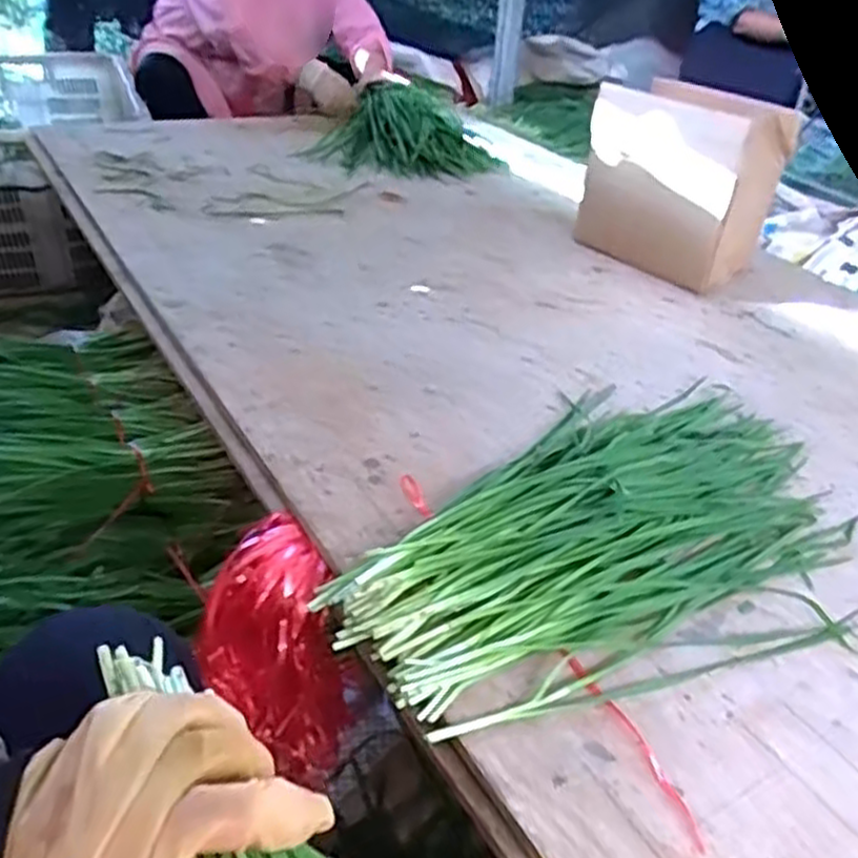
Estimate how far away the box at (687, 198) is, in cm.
108.2
